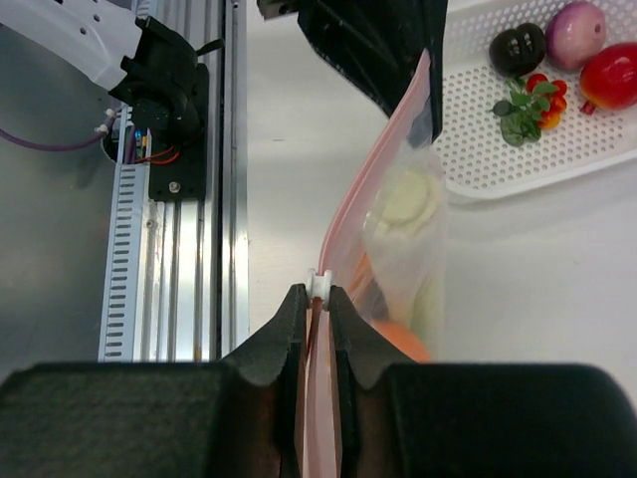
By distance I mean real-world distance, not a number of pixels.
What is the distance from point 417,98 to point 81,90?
1.790ft

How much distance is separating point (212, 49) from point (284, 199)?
8.51 inches

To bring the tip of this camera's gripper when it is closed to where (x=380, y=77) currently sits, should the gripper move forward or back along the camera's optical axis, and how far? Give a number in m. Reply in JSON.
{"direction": "forward", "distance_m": 0.034}

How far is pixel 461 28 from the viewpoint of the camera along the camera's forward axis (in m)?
0.482

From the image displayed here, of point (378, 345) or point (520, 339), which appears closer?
point (378, 345)

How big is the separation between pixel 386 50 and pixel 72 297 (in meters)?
0.460

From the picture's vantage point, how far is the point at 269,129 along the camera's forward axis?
1.686ft

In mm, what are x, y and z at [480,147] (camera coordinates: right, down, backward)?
(203, -123, -500)

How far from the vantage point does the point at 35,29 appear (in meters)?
0.332

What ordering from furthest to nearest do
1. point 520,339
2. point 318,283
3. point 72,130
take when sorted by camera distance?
point 72,130, point 520,339, point 318,283

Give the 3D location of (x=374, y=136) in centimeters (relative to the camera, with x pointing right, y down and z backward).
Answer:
(6.8, -13.9, -50.9)

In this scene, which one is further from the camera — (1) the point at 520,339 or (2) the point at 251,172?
(2) the point at 251,172

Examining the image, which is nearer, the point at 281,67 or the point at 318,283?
the point at 318,283

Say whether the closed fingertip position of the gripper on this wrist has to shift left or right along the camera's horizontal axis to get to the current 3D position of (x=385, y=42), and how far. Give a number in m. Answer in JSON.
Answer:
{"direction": "right", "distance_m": 0.030}

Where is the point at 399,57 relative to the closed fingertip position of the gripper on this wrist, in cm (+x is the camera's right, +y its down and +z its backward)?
(3.5, -10.0, -1.8)

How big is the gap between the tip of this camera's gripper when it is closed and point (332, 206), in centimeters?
34.2

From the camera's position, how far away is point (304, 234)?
18.73 inches

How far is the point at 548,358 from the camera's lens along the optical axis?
43.5cm

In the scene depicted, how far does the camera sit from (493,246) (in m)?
0.470

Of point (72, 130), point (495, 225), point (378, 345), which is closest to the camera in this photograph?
point (378, 345)

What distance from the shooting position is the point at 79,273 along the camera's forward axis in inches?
18.38

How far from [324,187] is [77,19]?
29.4cm

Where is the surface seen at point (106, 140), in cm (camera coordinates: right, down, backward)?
(-28.5, -13.5, -51.1)

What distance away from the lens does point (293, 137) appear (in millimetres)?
510

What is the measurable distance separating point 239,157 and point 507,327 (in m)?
0.386

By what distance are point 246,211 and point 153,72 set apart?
182 mm

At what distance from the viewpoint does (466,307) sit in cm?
45.1
